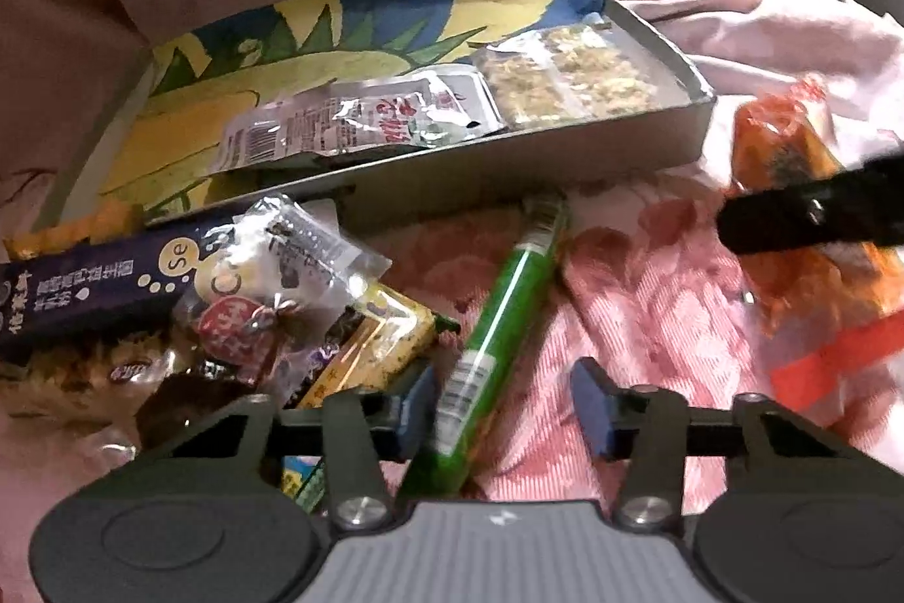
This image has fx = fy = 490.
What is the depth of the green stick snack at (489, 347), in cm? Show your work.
Actual size ≈ 1.7 cm
Endpoints: (468, 338), (514, 358)
Size in the image = √((514 − 468)² + (358 − 338)²) = 50 px
Distance from the camera = focal length × actual size / size in the image = 490 × 1.7 / 50 = 16.7 cm
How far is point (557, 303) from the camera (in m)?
0.182
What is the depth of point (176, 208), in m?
0.215
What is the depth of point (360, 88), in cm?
25.0
